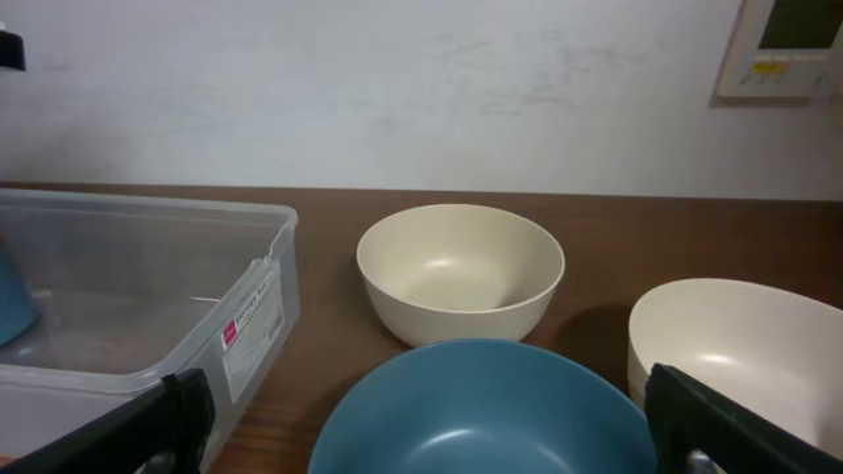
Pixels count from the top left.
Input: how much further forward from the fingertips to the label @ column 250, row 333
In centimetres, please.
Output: Still 15.5 cm.
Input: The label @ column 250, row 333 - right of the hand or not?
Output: Nope.
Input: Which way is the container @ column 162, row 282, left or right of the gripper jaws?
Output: The container @ column 162, row 282? left.
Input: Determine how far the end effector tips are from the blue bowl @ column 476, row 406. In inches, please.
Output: Roughly 7.3 in.
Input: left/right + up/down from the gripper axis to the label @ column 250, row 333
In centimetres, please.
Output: To line the gripper up with the label @ column 250, row 333 in its own frame, it should move 11.1 cm to the left and 10.4 cm down.
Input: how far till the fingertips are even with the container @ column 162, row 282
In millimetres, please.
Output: 267 mm more.
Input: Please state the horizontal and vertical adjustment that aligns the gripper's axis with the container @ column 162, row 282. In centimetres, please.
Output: Move the gripper 23.9 cm to the left and 13.2 cm down.
